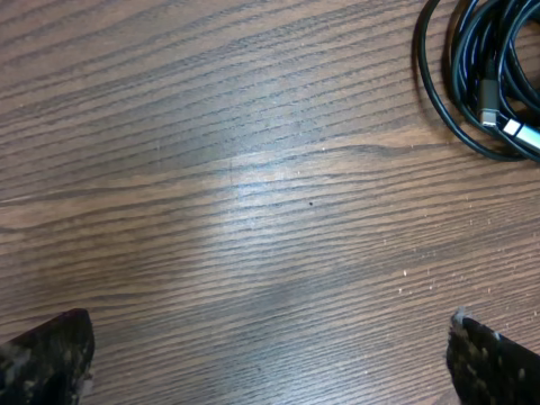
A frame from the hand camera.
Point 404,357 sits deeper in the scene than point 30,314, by 37 millimetres.
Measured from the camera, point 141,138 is 186 millimetres away.
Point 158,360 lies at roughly 188 millimetres from the camera.
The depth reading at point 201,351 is 192 millimetres.
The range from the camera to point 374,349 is 211 millimetres.
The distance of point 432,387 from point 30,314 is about 226 millimetres.
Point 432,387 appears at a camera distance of 218 millimetres.
